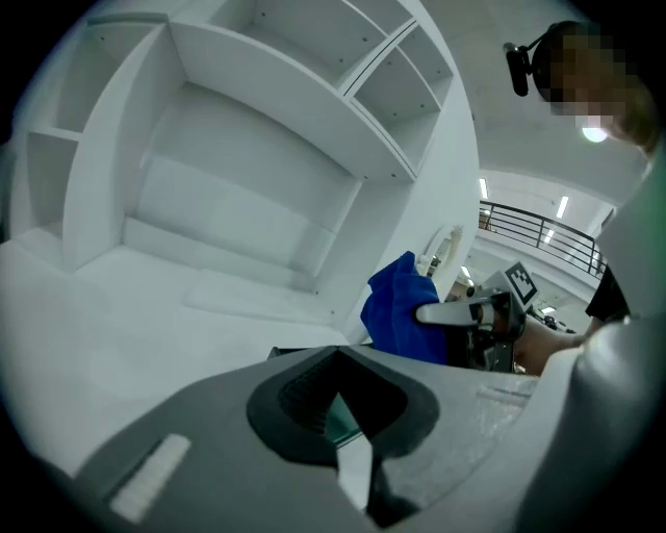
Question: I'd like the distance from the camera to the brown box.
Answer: There isn't a brown box in this view.

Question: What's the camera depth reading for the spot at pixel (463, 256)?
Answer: about 150.7 cm

